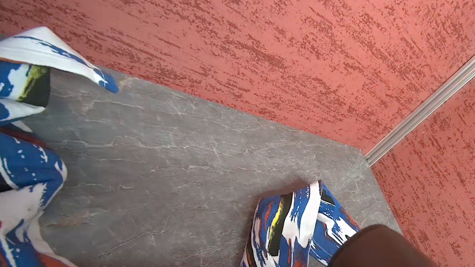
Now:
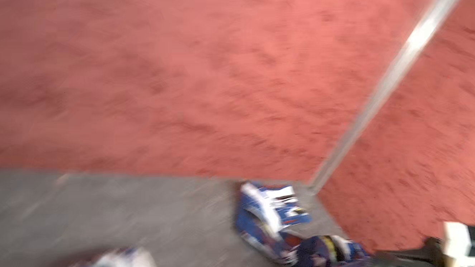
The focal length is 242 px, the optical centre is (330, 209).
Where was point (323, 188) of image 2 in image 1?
[380, 162]
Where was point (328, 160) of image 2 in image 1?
[394, 132]
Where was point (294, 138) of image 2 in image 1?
[365, 97]
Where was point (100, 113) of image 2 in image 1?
[171, 16]
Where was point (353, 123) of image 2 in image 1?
[434, 95]
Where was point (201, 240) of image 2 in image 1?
[250, 184]
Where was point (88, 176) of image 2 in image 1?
[151, 86]
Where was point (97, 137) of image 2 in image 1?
[165, 45]
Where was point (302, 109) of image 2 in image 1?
[383, 62]
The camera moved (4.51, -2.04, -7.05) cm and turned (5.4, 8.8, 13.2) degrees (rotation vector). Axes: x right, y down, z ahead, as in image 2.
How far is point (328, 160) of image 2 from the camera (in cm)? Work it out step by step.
Match in image 1: (394, 132)
Lens distortion: small, but non-square pixels can throw off triangulation
Depth by eye ≈ 99.3 cm
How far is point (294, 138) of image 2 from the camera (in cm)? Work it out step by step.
Match in image 1: (365, 97)
Lens distortion: small, but non-square pixels can throw off triangulation
Depth by eye ≈ 77.7 cm
